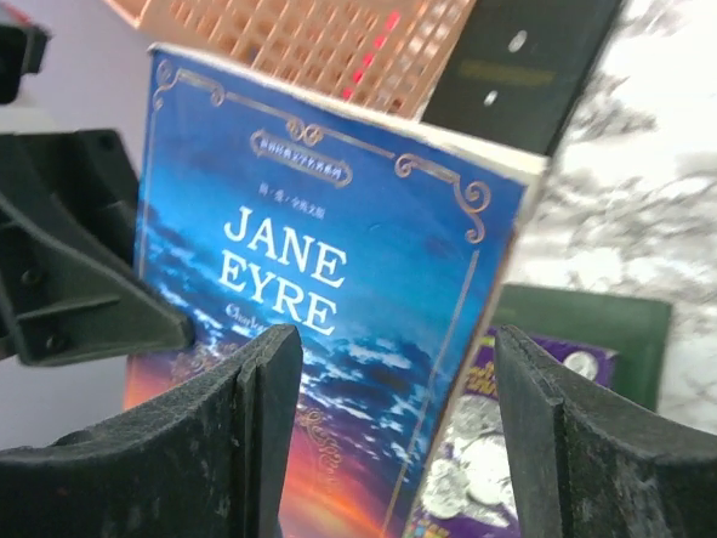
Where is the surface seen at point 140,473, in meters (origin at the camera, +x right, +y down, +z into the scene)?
(-0.026, 0.024, 0.066)

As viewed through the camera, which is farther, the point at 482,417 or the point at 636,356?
the point at 482,417

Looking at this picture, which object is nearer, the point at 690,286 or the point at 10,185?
the point at 10,185

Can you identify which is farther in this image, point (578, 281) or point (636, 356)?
point (578, 281)

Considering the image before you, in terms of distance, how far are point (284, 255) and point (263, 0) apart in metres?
0.328

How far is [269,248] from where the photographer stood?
184mm

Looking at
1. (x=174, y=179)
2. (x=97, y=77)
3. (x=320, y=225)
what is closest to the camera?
(x=320, y=225)

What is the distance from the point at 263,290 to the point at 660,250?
0.314m

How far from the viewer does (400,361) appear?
0.543 feet

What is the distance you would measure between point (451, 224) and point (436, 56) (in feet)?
1.499

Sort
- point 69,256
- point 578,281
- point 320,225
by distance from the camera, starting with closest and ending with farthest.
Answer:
point 320,225 < point 69,256 < point 578,281

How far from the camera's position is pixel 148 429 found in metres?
0.080

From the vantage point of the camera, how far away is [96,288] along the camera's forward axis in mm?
231

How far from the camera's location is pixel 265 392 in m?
0.114

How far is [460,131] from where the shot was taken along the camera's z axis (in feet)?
1.637

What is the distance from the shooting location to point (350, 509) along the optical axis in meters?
0.196

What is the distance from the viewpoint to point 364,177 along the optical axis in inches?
6.13

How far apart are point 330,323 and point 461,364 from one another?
0.047m

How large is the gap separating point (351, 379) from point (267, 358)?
2.60 inches

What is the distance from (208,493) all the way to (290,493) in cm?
13.8

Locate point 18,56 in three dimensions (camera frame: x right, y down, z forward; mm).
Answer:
(-152, -96, 252)

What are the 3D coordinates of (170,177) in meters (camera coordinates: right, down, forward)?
(-0.068, -0.033, 0.201)

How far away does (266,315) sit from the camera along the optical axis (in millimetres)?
194
